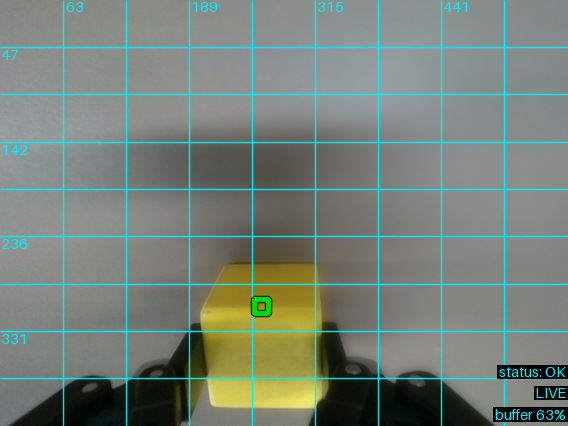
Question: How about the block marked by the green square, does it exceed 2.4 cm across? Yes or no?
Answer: Yes

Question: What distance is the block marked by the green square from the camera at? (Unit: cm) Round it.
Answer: 14 cm

